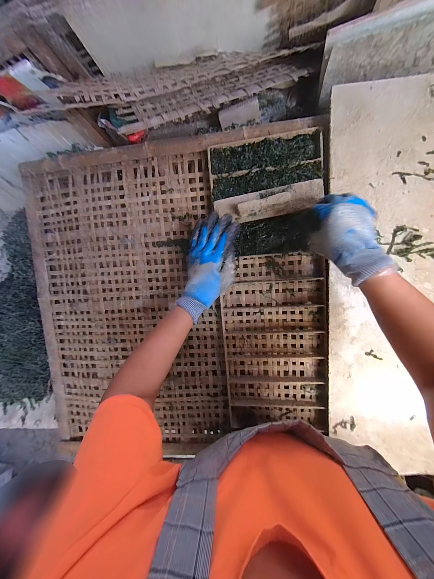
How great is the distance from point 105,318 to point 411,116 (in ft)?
2.53

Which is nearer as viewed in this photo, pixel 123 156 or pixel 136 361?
pixel 136 361

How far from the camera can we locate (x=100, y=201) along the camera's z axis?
49.5 cm

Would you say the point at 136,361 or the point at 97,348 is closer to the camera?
the point at 136,361

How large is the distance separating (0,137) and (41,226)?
23.2cm

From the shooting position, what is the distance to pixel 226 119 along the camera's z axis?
1.644 feet

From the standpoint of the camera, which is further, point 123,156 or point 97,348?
point 97,348

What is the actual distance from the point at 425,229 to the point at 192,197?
47.8cm

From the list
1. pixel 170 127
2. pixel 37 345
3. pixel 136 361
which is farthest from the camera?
pixel 37 345

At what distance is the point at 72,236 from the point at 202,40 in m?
0.55

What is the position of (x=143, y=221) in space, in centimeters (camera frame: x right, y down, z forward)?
(-17.7, -16.5, 48.7)

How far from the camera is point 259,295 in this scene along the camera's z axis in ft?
1.55

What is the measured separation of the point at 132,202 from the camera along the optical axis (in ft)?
1.59

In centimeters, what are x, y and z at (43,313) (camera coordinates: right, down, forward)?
(-47.1, 6.5, 54.3)

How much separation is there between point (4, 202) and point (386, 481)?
46.58 inches

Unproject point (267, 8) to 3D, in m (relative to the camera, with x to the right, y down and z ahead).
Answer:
(0.106, -0.587, 0.419)

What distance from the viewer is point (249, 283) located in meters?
0.47

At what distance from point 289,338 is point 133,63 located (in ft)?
2.42

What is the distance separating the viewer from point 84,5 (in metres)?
0.38

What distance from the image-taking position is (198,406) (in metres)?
0.52

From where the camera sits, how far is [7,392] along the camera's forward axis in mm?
639

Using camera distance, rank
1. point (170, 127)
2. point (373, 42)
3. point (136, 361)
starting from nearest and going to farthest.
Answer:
point (136, 361) < point (373, 42) < point (170, 127)

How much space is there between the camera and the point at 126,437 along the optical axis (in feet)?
0.79
